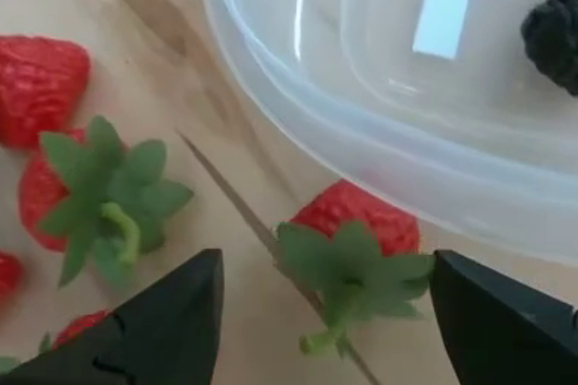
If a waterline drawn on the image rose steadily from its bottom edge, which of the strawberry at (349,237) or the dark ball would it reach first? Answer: the strawberry
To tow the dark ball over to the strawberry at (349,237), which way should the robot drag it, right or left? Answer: left
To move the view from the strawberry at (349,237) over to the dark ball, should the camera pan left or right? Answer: right
